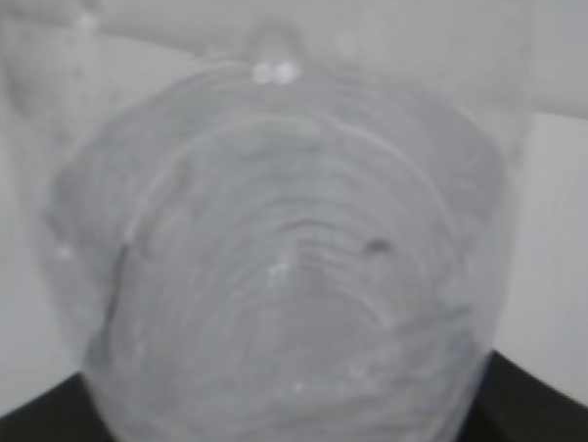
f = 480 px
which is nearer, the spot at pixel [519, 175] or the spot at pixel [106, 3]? The spot at pixel [519, 175].
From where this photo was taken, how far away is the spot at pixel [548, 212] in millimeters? 300 millimetres.
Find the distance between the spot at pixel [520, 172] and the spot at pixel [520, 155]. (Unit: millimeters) 22 millimetres.
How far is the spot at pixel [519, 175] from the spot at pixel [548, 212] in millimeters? 37 millimetres.
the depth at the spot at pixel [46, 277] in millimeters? 277 millimetres.
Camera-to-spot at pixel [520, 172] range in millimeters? 329 millimetres.
